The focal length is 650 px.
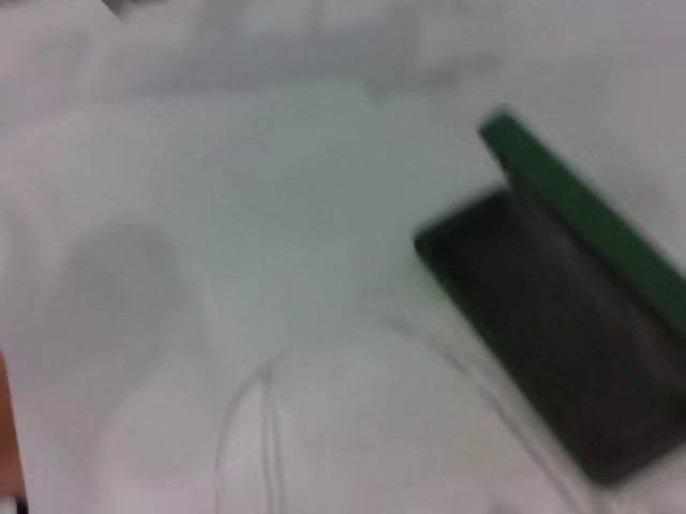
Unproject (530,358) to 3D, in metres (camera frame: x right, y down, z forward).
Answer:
(0.089, 0.049, 0.322)

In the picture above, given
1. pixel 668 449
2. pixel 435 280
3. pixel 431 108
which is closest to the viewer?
pixel 668 449

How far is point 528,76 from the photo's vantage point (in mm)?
426

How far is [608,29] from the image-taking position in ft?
1.424

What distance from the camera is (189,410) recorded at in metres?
0.349

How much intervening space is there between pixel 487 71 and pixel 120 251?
26.9 cm

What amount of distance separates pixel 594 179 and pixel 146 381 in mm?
279

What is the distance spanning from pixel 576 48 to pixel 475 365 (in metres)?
0.234

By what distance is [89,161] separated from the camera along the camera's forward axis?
474 millimetres

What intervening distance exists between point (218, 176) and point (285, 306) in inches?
4.69

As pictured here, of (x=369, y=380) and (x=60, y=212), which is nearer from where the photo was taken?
(x=369, y=380)

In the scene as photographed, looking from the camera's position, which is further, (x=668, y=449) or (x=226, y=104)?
(x=226, y=104)

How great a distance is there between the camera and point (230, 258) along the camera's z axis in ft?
1.305

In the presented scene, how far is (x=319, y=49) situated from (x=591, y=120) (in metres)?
0.204

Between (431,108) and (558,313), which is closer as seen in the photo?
(558,313)

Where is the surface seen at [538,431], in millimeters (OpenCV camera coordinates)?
(88, 81, 306)

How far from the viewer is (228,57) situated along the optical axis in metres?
0.505

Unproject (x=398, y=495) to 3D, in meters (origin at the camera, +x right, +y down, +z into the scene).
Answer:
(0.022, 0.110, 0.304)

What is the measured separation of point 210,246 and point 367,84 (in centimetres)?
16.0

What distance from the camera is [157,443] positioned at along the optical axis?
1.126ft

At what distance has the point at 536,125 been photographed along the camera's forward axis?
0.405 metres

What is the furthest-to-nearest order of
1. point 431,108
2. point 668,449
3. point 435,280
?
point 431,108 → point 435,280 → point 668,449

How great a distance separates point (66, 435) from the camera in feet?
1.168
